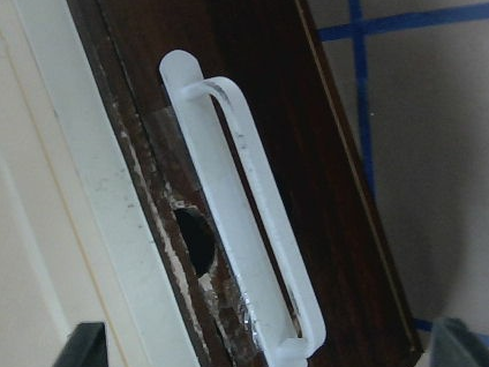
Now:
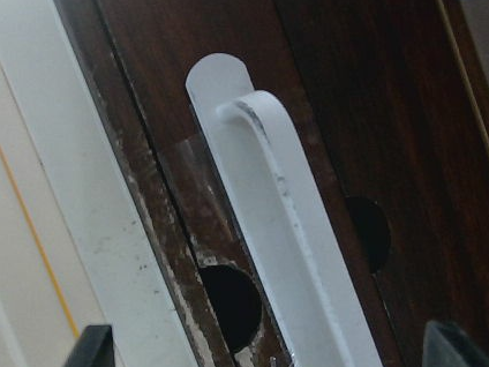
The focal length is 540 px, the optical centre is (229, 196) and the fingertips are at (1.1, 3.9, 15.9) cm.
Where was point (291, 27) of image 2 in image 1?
[223, 41]
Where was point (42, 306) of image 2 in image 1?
[58, 228]
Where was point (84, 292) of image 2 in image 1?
[89, 220]
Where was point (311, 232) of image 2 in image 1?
[261, 174]
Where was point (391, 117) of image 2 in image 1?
[286, 116]
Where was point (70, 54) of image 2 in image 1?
[76, 34]
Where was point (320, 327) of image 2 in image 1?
[259, 257]
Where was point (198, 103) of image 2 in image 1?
[169, 83]
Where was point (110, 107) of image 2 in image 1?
[109, 77]
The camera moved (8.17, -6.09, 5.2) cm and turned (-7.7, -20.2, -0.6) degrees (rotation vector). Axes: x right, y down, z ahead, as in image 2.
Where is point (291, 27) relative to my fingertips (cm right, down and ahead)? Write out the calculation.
Match in image 1: (223, 41)
Lens distortion: small
Corrected for the turn = (223, 41) rotated by (7.7, 20.2, 0.6) degrees = (428, -54)
Disparity in x = 428 - 291 = 137 px
Pixels from centre = 428 - 229 = 199 px
Depth = (focal length * move right - pixels from centre * move ahead) / disparity = (540 * 8.17 - 199 * 5.2) / 137 = (4411.8 - 1034.8) / 137 = 3377 / 137 = 24.6 cm
Right of the camera = (x - centre x) * depth / focal length = (291 - 229) * 24.6 / 540 = 2.8 cm
Down from the camera = (y - centre y) * depth / focal length = (27 - 196) * 24.6 / 540 = -7.7 cm
Offset = (right, down, depth) - fingertips = (2.8, -7.7, 24.6) - (1.1, 3.9, 15.9) = (1.7, -11.6, 8.7) cm
Between the fingers? no
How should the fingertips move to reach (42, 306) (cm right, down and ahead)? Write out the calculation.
Match in image 1: (58, 228)
Lens distortion: small
Corrected for the turn = (58, 228) rotated by (7.7, 20.2, 0.6) degrees = (254, 154)
Disparity in x = 254 - 42 = 212 px
Pixels from centre = 254 - 229 = 25 px
Depth = (focal length * move right - pixels from centre * move ahead) / disparity = (540 * 8.17 - 25 * 5.2) / 212 = (4411.8 - 130) / 212 = 4281.8 / 212 = 20.2 cm
Right of the camera = (x - centre x) * depth / focal length = (42 - 229) * 20.2 / 540 = -7.0 cm
Down from the camera = (y - centre y) * depth / focal length = (306 - 196) * 20.2 / 540 = 4.1 cm
Offset = (right, down, depth) - fingertips = (-7.0, 4.1, 20.2) - (1.1, 3.9, 15.9) = (-8.1, 0.2, 4.3) cm
Between the fingers? no
